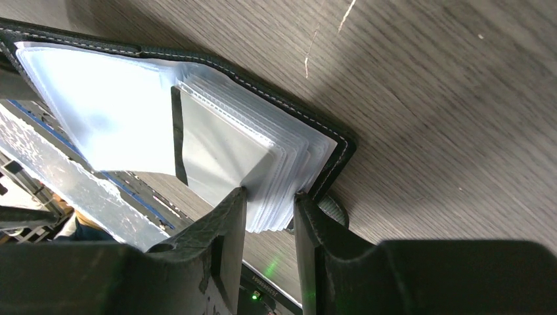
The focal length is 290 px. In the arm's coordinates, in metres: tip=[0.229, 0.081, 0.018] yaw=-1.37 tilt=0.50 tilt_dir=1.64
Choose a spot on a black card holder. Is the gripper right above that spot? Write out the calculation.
Black card holder: pixel (16, 31)
Going straight down, the gripper lands at: (269, 195)
Offset right in the picture ≈ -0.095 m
Offset up in the picture ≈ 0.076 m
Picture right, in the arm's axes = (cos(yaw), sin(yaw)) = (cos(-1.37), sin(-1.37)) = (0.199, -0.980)
Picture up, in the arm's axes = (-sin(yaw), cos(yaw)) = (0.980, 0.199)
Move = offset right × picture right + offset up × picture up = -0.095 × (0.199, -0.980) + 0.076 × (0.980, 0.199) = (0.056, 0.108) m
Target = tip + move = (0.229, 0.081) + (0.056, 0.108) = (0.285, 0.189) m
Length of the move = √(0.056² + 0.108²) = 0.122 m
Lined up (within 0.02 m)? 0.122 ≥ 0.02, so no
